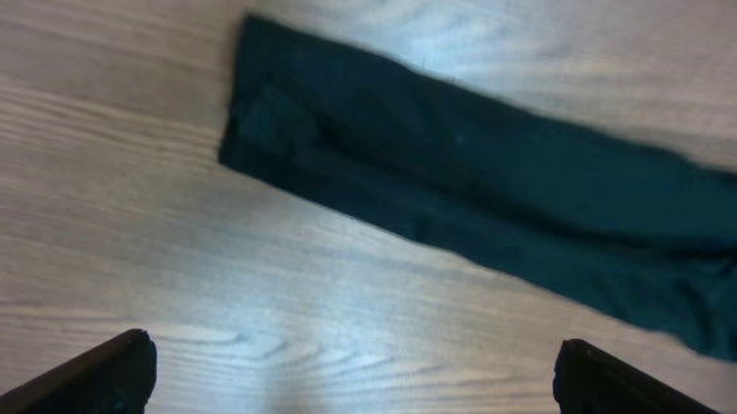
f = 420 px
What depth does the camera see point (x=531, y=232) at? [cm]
about 34.0 cm

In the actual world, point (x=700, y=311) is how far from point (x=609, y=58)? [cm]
about 23.0 cm

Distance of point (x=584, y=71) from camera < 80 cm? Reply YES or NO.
YES

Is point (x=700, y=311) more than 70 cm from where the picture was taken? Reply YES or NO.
NO

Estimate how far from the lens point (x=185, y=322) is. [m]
about 0.337 m

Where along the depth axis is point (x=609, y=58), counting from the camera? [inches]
about 12.9 in

